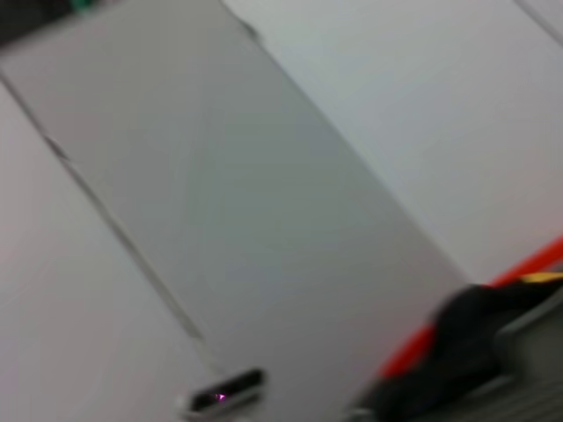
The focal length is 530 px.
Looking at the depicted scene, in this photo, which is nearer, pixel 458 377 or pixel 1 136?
pixel 458 377

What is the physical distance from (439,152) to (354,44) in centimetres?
20.4

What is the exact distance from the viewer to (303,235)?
84.3 centimetres

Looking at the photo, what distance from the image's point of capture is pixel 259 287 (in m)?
0.812

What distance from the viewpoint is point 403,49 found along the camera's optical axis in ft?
2.428

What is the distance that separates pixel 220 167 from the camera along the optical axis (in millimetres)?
841

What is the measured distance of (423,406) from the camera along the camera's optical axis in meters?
0.554

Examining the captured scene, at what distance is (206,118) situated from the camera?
858 mm

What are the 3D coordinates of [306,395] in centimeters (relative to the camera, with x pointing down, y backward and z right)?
(26.7, -78.0, 2.8)

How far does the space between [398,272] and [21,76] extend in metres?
0.662

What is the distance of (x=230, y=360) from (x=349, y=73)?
0.474 m

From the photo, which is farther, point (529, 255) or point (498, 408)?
point (529, 255)

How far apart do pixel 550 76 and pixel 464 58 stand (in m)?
0.112

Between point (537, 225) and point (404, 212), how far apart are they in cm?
21.8

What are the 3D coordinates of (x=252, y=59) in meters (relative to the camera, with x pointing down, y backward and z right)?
(-0.260, -0.908, -0.059)

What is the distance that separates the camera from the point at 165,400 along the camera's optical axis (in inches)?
29.45

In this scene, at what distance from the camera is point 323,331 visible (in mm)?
810

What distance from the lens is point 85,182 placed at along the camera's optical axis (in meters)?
0.790

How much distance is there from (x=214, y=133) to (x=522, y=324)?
0.550 m

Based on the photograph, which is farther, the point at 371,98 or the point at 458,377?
the point at 371,98

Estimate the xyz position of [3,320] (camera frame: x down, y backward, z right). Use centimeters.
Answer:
(14.7, -73.3, -38.8)
